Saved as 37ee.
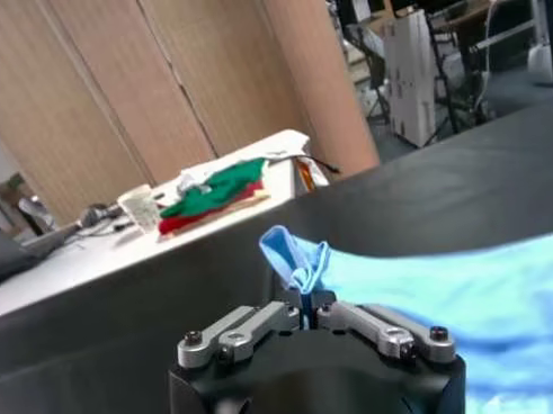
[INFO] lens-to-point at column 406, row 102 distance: 2.59 meters.
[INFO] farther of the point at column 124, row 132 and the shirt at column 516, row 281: The point at column 124, row 132.
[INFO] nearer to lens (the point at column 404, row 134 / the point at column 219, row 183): The point at column 219, row 183.
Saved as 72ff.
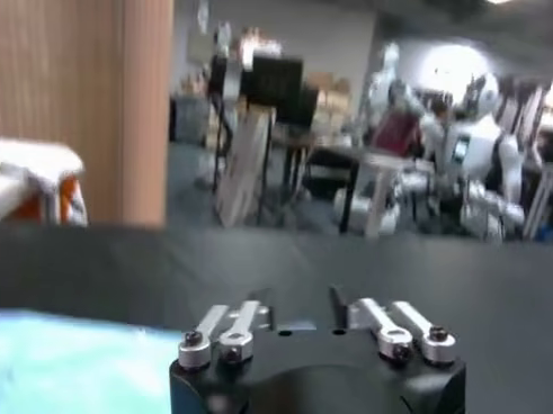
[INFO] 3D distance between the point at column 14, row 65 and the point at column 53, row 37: 0.18 meters.
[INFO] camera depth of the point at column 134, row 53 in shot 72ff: 1.62 meters.
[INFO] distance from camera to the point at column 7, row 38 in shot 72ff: 1.42 meters.
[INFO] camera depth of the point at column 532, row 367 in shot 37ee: 0.22 meters.
